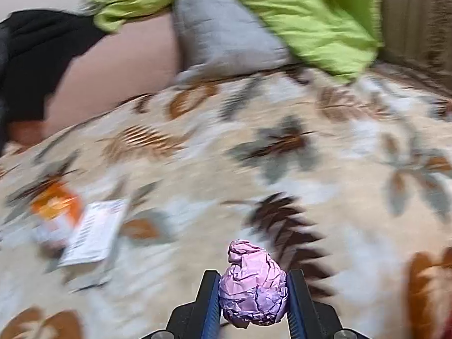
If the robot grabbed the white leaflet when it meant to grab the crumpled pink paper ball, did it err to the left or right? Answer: Left.
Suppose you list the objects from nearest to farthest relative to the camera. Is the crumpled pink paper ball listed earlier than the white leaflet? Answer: Yes.
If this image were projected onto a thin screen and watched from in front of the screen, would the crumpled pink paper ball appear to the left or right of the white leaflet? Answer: Right.
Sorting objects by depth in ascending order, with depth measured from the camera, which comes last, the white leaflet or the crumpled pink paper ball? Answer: The white leaflet.
